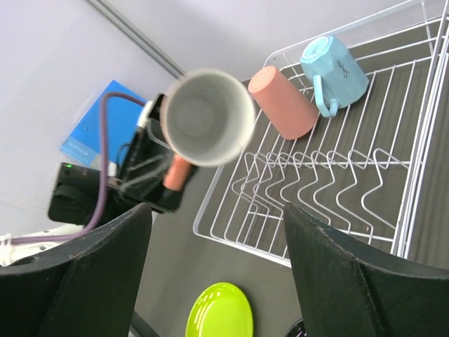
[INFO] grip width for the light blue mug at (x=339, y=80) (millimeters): 77
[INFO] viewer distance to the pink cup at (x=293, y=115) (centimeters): 50.3
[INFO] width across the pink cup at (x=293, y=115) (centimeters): 7.2
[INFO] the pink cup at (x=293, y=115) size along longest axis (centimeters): 14.5
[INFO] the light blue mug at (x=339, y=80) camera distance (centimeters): 45.3
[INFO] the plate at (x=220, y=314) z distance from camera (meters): 0.476
